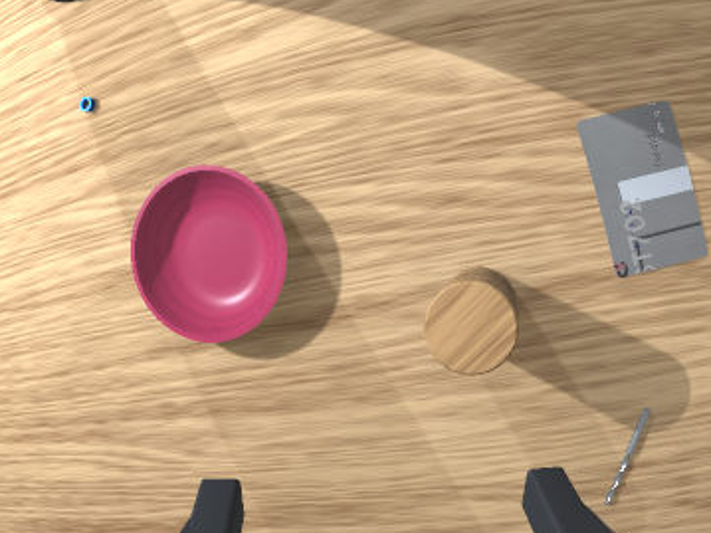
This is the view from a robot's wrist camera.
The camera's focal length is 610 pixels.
Which of the cylinder at <472, 321> and the bowl at <208, 254> is at the greater distance from the camera? Tell me briefly. the bowl
Which of the card at <642, 189> and point <343, 325> is at the greater distance from the camera? Tell me briefly. point <343, 325>
Which of point <466, 48> and point <111, 506> is at the greater distance from the camera? Tell me briefly. point <111, 506>
